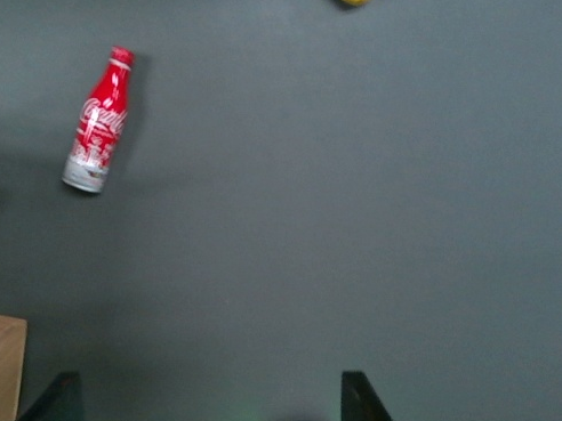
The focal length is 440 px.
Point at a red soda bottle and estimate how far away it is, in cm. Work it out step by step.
Pixel: (104, 113)
Opposite edges: (79, 187), (125, 49)
Size in the image = √((125 − 79)² + (187 − 49)²) = 145 px
Actual size ≈ 19.5 cm
Depth = focal length × actual size ÷ size in the image = 440 × 19.5 ÷ 145 = 59.2 cm
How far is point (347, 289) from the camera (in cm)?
70.3
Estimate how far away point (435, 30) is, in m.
0.620
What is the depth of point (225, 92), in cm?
62.2
